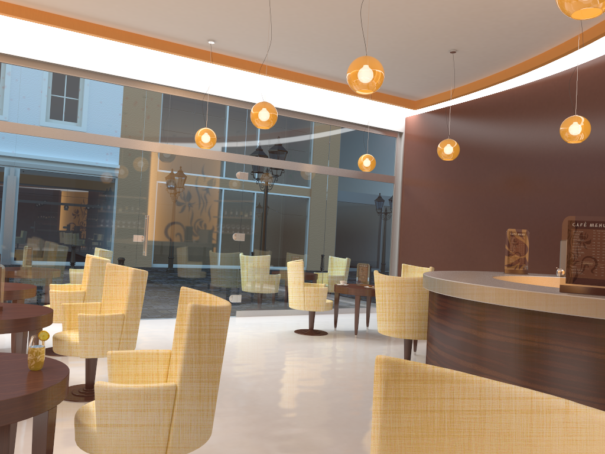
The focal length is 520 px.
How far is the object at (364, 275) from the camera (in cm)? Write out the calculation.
Endpoints: (363, 263), (362, 284)
Physical span ≈ 30.9 cm
Span in pixels = sqrt((363 - 362)^2 + (284 - 263)^2) = 21 px
Distance = focal length * physical span / span in pixels = 520 * 30.9 / 21 = 765.1 cm
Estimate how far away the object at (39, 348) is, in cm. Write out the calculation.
Endpoints: (41, 330), (33, 370)
Physical span ≈ 17.8 cm
Span in pixels = sqrt((41 - 33)^2 + (370 - 330)^2) = 41 px
Distance = focal length * physical span / span in pixels = 520 * 17.8 / 41 = 225.8 cm
